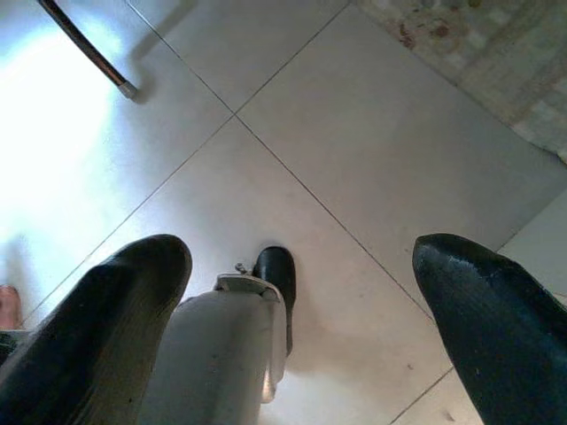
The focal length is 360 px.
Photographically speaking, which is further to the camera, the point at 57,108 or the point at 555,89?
the point at 57,108

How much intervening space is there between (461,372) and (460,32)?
705 mm

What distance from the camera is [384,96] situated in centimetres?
64.0

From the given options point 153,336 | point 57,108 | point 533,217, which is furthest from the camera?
point 57,108

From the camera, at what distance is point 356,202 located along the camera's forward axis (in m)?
0.63

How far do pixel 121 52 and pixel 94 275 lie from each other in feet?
2.50

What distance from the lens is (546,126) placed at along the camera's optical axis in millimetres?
604

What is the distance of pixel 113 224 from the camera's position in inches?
26.75

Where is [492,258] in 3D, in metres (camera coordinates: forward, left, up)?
(0.073, -0.043, -0.010)

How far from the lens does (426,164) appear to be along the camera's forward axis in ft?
2.05

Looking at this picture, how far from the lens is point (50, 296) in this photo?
2.256 feet

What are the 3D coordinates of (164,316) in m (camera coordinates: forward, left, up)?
(0.088, 0.030, -0.027)

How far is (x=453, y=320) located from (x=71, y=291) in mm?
82

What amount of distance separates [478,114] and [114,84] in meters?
0.66

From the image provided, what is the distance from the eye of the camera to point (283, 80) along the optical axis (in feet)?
2.17

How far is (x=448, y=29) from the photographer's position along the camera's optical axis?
631 mm

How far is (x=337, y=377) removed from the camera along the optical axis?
615 millimetres

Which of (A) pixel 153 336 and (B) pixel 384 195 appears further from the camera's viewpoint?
(B) pixel 384 195

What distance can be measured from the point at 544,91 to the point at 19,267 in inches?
40.19

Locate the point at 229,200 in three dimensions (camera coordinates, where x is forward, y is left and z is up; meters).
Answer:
(0.656, 0.101, 0.015)

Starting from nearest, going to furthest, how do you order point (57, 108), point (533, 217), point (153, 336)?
point (153, 336) < point (533, 217) < point (57, 108)

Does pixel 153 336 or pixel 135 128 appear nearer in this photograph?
pixel 153 336

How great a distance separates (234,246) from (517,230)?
48.9 cm
